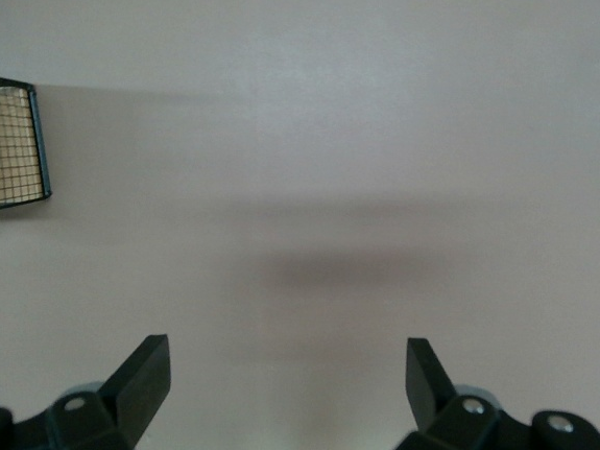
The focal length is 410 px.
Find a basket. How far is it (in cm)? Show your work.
Position in the image: (14, 142)
Endpoints: (16, 80), (16, 205)
Apparent span = 205 - 80 = 125 px
Real span ~ 16.0 cm
Depth = focal length * real span / apparent span = 410 * 16.0 / 125 = 52.5 cm
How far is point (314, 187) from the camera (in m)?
0.564
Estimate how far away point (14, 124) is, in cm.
51.1
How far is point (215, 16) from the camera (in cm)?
53.0
